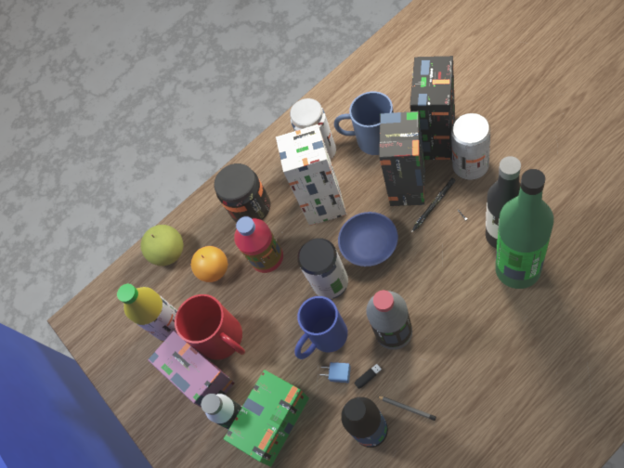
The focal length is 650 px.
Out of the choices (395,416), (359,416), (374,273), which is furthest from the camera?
(374,273)

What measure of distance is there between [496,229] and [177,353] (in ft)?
1.856

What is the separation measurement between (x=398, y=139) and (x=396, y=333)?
0.315 meters

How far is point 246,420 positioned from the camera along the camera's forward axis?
102.8 centimetres

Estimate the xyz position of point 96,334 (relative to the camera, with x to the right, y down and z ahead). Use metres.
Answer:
(-0.403, 0.188, 1.227)

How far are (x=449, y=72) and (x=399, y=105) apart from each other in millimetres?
211

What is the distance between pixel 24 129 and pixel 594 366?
2.356 meters

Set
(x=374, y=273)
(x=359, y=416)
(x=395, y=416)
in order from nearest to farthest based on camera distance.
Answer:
(x=359, y=416) → (x=395, y=416) → (x=374, y=273)

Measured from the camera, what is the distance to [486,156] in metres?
1.145

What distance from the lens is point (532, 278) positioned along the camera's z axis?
3.474 feet

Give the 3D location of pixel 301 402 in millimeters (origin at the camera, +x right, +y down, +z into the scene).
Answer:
(-17, 273, 1060)

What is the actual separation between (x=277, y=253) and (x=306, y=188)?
0.460 ft

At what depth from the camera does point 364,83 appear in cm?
135.1

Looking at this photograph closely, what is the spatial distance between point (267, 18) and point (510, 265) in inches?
75.03

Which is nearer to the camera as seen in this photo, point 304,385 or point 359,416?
point 359,416

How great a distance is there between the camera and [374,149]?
4.107ft

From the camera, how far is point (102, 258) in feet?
7.492

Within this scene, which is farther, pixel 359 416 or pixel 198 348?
pixel 198 348

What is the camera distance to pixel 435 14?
1.390 metres

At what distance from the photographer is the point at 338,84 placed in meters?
1.364

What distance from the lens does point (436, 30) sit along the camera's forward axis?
137.1 centimetres

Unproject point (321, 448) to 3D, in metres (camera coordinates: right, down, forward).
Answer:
(0.016, 0.344, 1.049)
